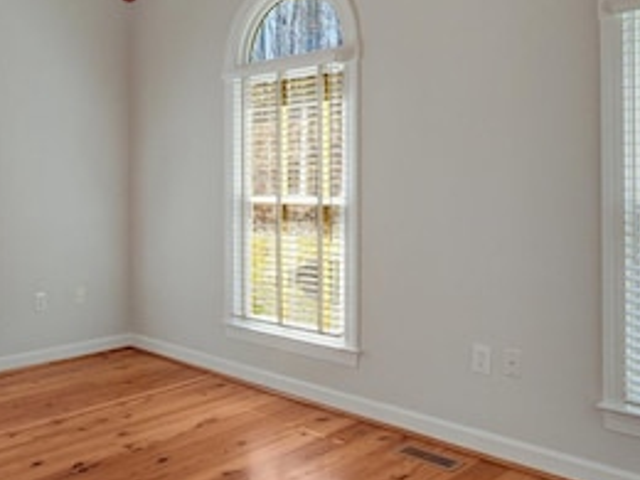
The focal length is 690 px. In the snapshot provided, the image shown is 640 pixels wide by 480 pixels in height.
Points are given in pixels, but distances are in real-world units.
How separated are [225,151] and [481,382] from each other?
6.62 ft

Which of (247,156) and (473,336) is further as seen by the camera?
(247,156)

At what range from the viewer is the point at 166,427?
3515 mm

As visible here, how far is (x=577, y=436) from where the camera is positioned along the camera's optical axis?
319cm

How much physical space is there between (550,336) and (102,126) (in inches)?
125

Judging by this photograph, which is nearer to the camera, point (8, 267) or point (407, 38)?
point (407, 38)

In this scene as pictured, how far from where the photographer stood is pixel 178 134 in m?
4.61

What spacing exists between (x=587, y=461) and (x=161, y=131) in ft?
10.4

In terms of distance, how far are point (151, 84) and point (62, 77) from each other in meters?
0.64

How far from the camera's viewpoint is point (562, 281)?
3188mm

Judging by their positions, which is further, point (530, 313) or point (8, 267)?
point (8, 267)

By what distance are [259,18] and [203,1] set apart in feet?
1.64

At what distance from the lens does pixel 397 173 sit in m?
3.61

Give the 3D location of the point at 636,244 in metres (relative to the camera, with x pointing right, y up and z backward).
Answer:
(1.21, 0.00, -3.04)

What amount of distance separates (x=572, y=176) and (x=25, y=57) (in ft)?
10.8

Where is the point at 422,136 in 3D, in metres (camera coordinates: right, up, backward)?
(0.47, 0.52, -3.52)

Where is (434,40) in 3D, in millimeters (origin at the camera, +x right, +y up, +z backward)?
(523, 980, -3443)

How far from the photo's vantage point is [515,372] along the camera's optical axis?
333cm

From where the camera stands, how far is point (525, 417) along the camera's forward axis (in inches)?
130

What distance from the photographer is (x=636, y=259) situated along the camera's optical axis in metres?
3.05

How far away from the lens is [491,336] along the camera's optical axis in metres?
3.39
